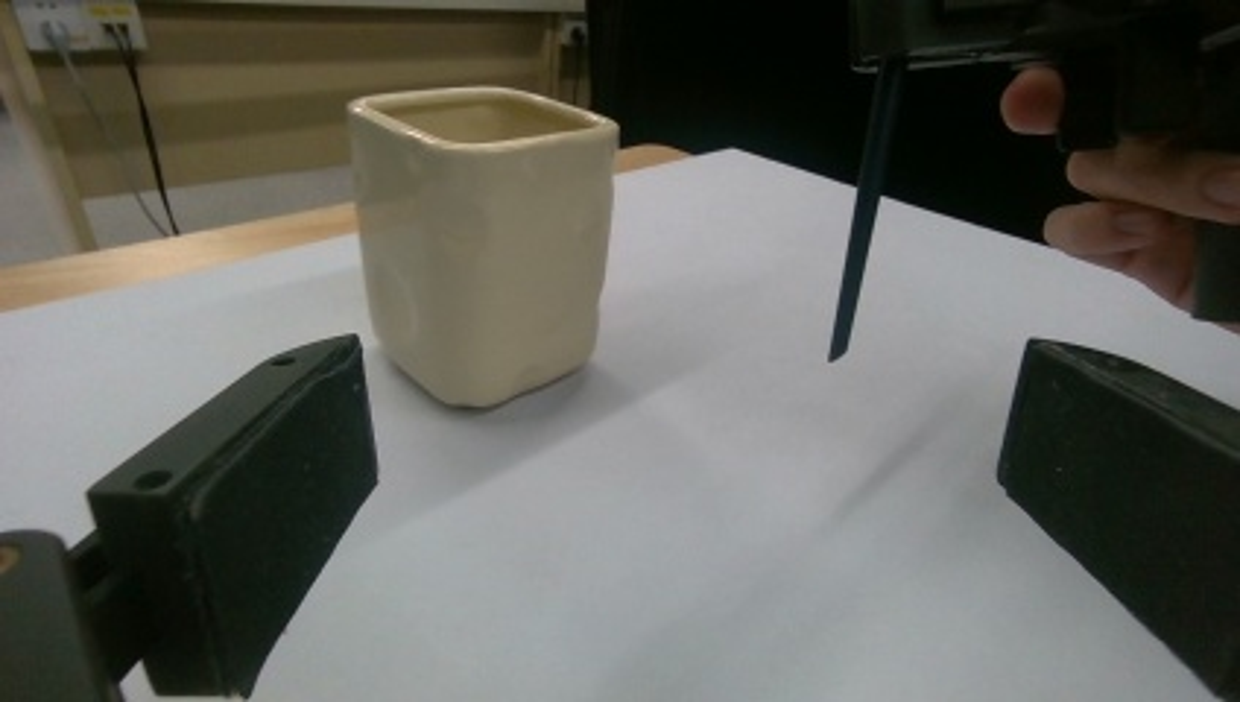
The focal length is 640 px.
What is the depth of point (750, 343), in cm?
32.4
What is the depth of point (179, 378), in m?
0.256
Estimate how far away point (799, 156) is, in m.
1.163
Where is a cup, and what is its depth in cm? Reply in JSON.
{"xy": [484, 162], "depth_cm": 19.8}
